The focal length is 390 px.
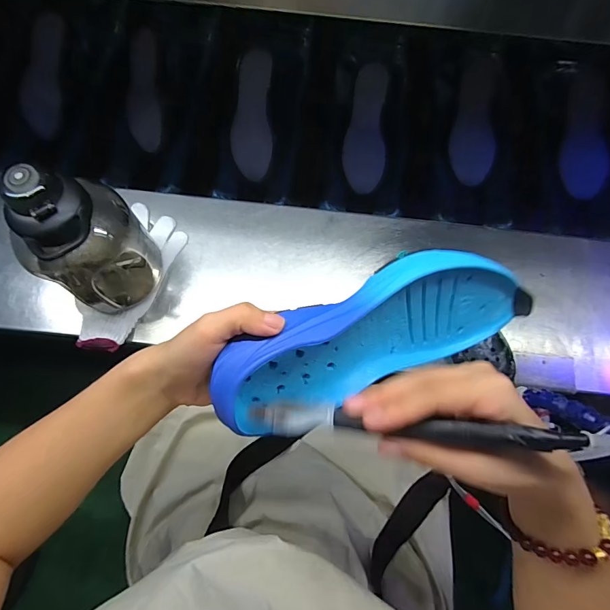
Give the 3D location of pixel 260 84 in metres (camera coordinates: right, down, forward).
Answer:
(-0.076, -0.376, 0.635)

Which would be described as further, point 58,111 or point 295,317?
point 58,111

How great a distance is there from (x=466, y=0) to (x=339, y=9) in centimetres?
21.7

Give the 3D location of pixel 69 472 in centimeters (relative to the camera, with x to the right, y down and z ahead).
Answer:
(-16.6, 11.7, 27.3)

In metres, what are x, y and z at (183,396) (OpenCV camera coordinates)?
(-0.087, 0.065, 0.276)

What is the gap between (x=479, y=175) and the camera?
26.27 inches

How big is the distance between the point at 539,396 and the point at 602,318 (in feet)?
0.642

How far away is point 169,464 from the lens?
491 millimetres

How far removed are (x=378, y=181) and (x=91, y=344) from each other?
513mm

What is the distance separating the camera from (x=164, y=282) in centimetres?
55.8

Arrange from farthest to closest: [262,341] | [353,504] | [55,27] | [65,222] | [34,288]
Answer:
[55,27]
[34,288]
[353,504]
[65,222]
[262,341]

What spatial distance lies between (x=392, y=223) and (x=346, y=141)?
0.588ft

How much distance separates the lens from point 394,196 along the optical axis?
0.671m

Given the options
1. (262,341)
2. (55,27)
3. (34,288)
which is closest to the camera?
(262,341)

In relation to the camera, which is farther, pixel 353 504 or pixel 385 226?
pixel 385 226

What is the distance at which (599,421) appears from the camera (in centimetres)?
42.7

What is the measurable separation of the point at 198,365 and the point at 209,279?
1.081 ft

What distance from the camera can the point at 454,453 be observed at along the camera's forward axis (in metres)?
0.218

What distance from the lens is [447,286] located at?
11.40 inches

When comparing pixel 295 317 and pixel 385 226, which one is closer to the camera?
pixel 295 317

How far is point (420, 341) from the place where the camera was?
1.016 feet

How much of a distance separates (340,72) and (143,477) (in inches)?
30.36

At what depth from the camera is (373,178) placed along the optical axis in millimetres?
659
